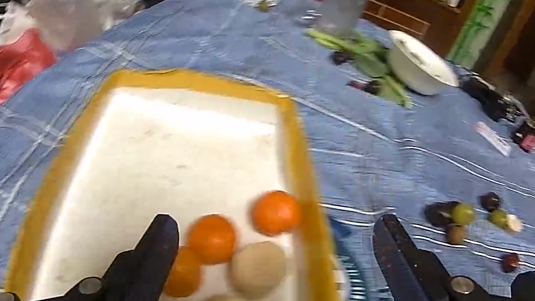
How broad is the orange at <211, 237>? Tell me briefly.
About 3 cm, judging by the image.
How far from the camera would you say the white bowl is? Answer in a sentence.
The depth is 48 cm.
